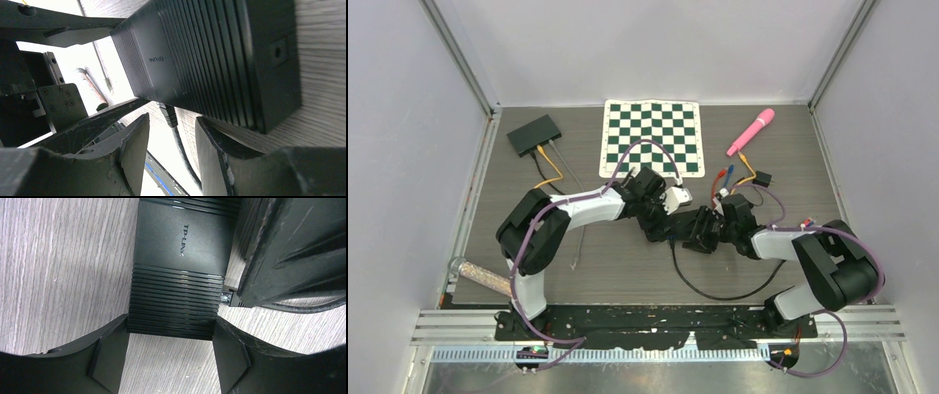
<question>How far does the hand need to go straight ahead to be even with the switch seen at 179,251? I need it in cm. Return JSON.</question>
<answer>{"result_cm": 1.6}</answer>
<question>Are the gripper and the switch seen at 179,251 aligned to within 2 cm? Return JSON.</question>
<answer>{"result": false}</answer>
